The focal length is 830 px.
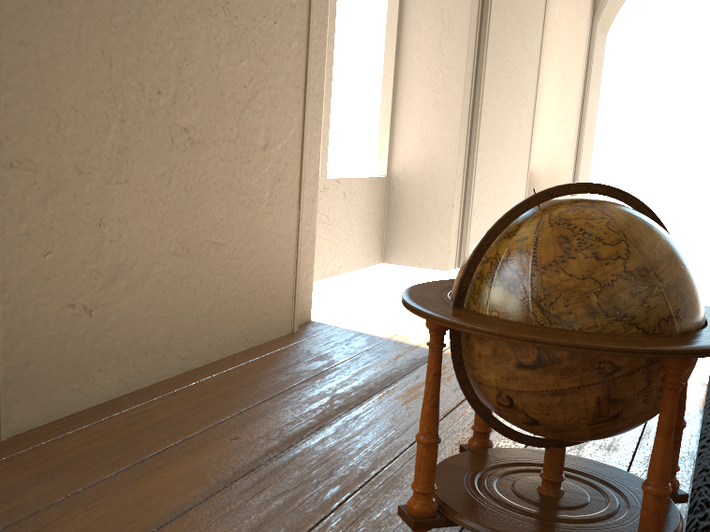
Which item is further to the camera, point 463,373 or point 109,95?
point 109,95

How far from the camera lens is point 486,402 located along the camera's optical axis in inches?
121

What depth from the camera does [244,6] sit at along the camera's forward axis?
18.2 ft

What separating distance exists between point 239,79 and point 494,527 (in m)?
3.68

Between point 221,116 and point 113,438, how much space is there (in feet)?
7.56

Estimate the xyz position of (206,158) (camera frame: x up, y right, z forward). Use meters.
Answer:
(0.69, -0.95, 5.34)

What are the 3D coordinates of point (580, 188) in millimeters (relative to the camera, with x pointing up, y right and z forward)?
(277, 813, 3064)

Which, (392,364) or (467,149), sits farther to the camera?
(467,149)

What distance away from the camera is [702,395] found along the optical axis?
5674mm

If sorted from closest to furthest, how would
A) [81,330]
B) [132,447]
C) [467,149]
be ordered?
1. [132,447]
2. [81,330]
3. [467,149]

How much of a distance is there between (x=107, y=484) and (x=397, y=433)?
162 centimetres

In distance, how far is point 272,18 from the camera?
19.3 ft

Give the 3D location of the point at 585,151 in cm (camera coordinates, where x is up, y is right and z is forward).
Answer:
(248, 502, 1850)

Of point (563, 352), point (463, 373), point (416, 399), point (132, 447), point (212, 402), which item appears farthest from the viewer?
point (416, 399)

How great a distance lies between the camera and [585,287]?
2727 mm

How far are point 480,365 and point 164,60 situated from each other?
290 centimetres

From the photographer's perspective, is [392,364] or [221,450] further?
[392,364]

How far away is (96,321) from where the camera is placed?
14.9 feet

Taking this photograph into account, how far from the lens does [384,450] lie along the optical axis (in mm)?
4233

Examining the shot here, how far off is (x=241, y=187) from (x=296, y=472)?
97.9 inches

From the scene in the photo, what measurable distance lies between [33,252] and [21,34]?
40.5 inches

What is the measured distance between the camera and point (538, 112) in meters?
17.8

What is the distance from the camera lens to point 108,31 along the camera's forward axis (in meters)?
4.39
